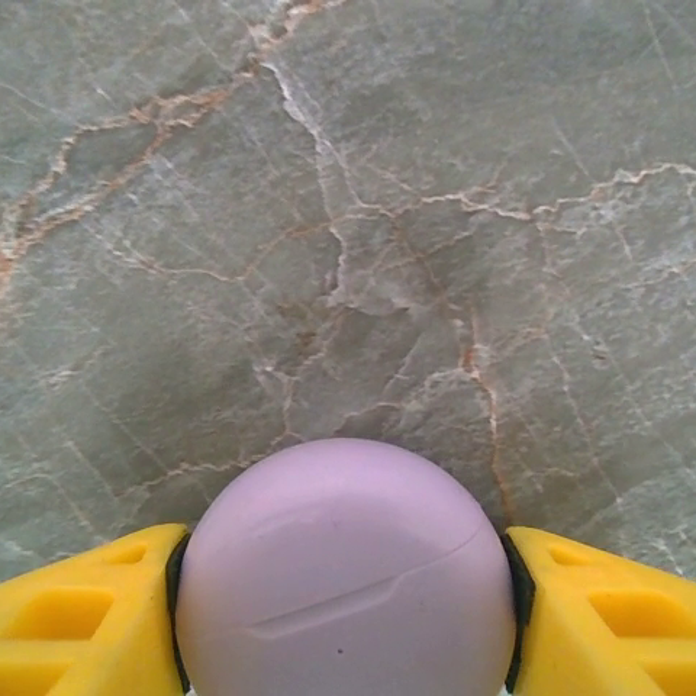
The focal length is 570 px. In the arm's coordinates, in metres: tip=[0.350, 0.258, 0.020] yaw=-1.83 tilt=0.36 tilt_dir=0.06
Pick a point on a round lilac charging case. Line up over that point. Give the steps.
Round lilac charging case: pixel (347, 572)
Where the gripper would land: (353, 556)
Gap right in the picture ≈ 0.001 m
Gap up in the picture ≈ 0.008 m (as if seen from straight overhead; perspective puts the point's pixel below the landing spot)
Picture right, in the arm's axes = (cos(yaw), sin(yaw)) = (cos(-1.83), sin(-1.83)) = (-0.256, -0.967)
Picture up, in the arm's axes = (-sin(yaw), cos(yaw)) = (0.967, -0.256)
Move = gap right * picture right + gap up * picture up = 0.001 * (-0.256, -0.967) + 0.008 * (0.967, -0.256) = (0.007, -0.003) m
Goal = tip + move = (0.350, 0.258) + (0.007, -0.003) = (0.357, 0.255) m
Length of the move = sqrt(0.007^2 + (-0.003)^2) = 0.008 m
Lined up before moving (within 0.02 m)? 0.008 < 0.02, so yes
